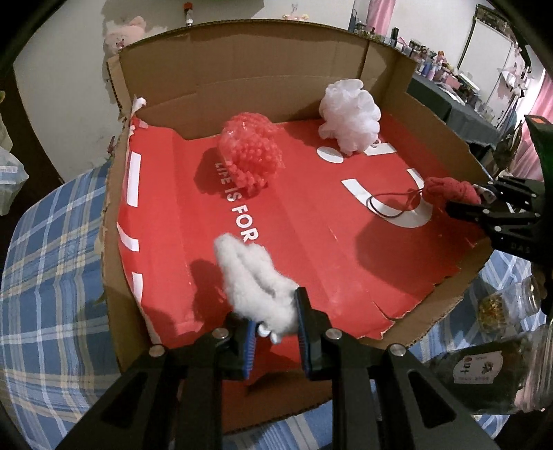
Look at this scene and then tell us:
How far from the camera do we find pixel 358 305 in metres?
0.140

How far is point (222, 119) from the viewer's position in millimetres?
210

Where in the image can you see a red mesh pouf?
(252, 149)

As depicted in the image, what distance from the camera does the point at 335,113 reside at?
0.191 m

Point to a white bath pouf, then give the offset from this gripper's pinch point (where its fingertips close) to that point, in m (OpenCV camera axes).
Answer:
(349, 114), offset (0.075, -0.165, 0.052)

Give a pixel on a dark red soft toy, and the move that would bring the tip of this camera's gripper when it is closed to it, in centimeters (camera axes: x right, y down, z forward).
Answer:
(449, 190), offset (17.8, -8.6, 3.0)

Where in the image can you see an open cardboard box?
(242, 52)

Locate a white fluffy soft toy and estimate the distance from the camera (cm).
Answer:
(256, 287), 9.5 cm

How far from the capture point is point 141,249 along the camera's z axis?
116mm

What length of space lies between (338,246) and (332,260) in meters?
0.013

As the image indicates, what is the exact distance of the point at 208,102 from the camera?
18.4 cm

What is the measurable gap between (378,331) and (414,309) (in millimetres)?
40

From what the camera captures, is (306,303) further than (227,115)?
No

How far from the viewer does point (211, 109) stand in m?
0.193

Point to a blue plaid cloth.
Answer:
(52, 260)

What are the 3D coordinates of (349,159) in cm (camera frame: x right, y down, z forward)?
(8.4, -9.3, 22.3)

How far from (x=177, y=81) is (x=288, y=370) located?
10.13 inches

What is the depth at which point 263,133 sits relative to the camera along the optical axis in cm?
15.5

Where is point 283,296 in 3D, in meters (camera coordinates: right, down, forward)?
(0.003, 0.027, 0.100)

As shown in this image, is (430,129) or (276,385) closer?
(276,385)

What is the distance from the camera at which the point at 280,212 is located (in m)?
0.175

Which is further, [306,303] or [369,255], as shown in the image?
[369,255]

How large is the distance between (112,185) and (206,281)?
0.088 meters
